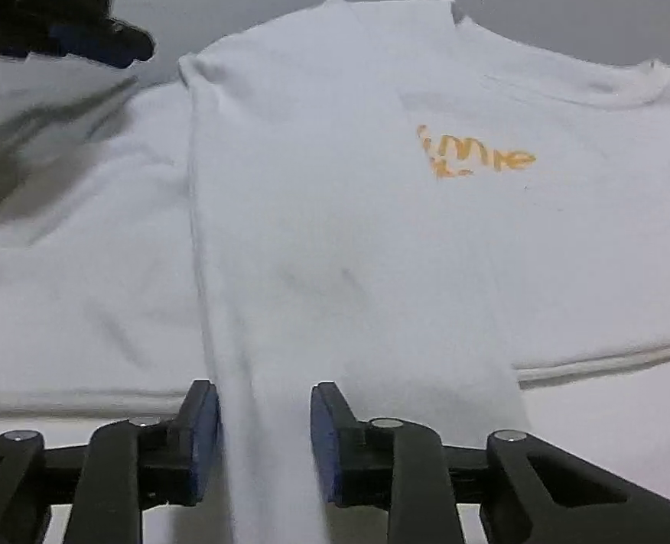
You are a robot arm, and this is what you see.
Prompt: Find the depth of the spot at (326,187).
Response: 25.3 centimetres

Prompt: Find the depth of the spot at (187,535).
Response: 14.4 centimetres

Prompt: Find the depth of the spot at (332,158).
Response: 26.6 centimetres

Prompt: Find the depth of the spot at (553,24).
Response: 38.9 centimetres

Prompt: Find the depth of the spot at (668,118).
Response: 28.5 centimetres

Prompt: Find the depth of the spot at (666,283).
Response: 20.9 centimetres

